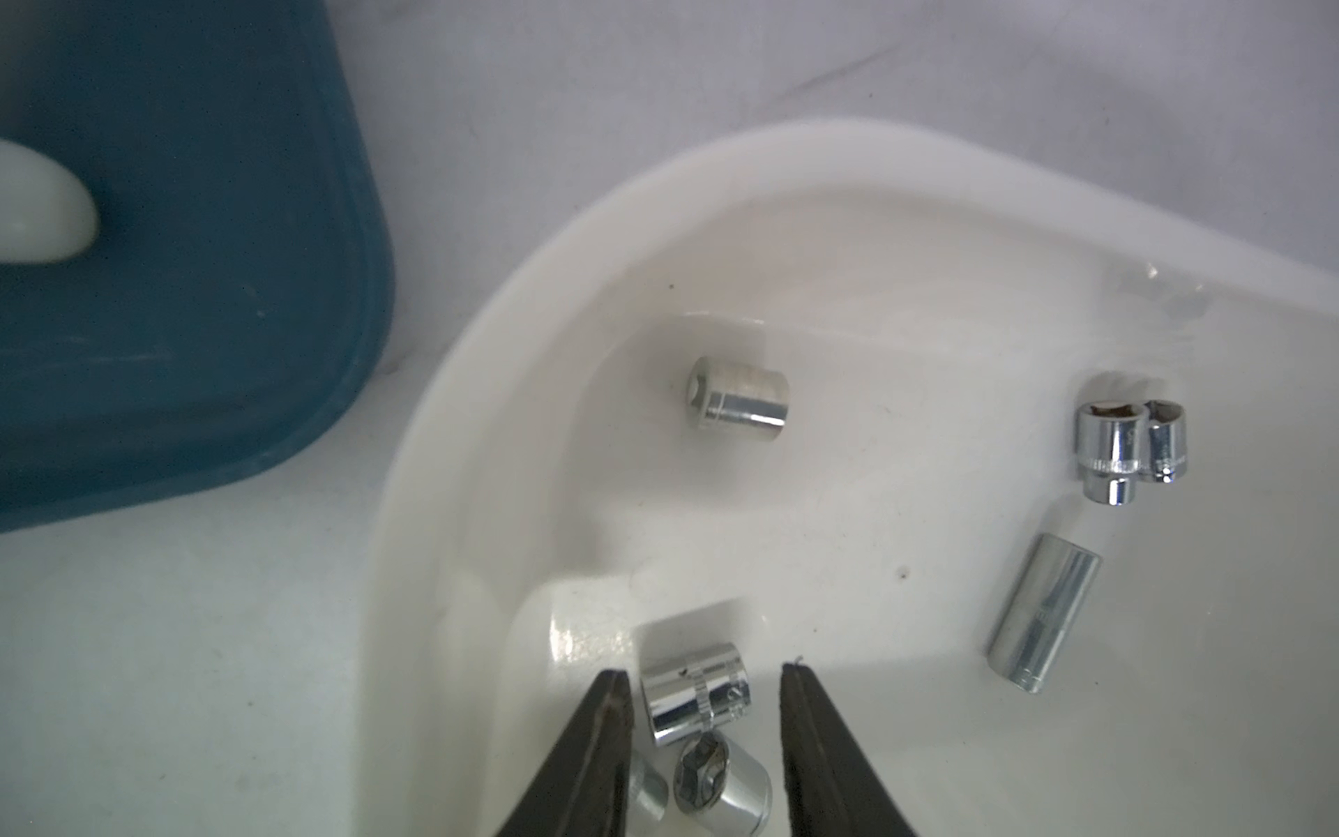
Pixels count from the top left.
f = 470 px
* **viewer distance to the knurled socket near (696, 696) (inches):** 4.7
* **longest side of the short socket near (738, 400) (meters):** 0.025
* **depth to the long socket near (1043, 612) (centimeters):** 15.3
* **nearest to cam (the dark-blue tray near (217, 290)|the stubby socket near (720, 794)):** dark-blue tray
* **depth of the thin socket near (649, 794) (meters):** 0.128
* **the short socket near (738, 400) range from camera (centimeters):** 11.0
